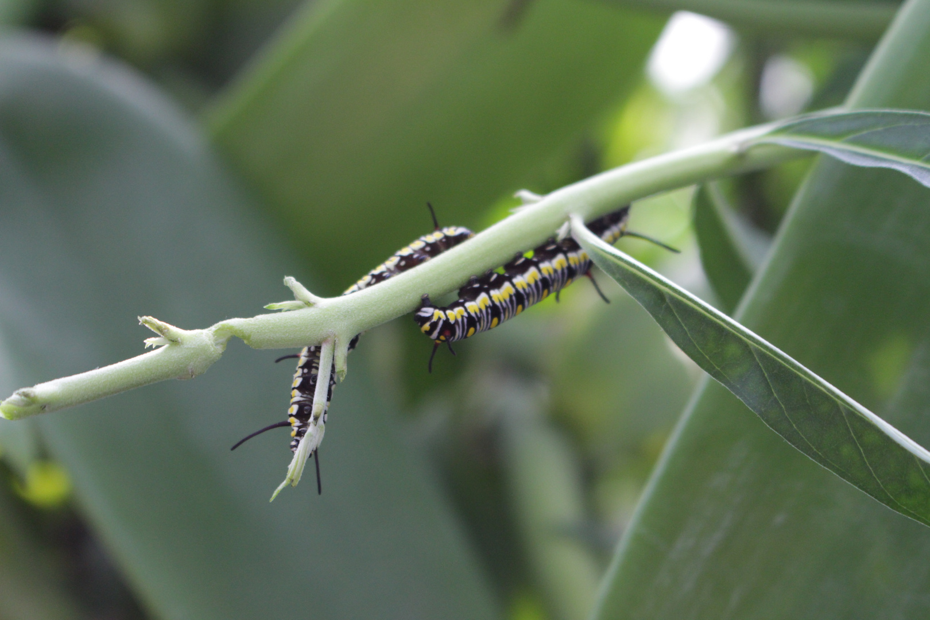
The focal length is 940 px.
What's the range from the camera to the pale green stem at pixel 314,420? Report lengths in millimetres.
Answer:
109 millimetres
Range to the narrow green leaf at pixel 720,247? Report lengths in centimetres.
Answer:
17.4 centimetres
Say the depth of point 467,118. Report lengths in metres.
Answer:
0.241 metres
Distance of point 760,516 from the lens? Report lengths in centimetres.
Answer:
14.4 centimetres
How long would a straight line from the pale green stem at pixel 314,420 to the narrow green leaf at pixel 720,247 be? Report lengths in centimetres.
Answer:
9.5 centimetres
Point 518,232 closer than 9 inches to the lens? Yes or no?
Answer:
Yes
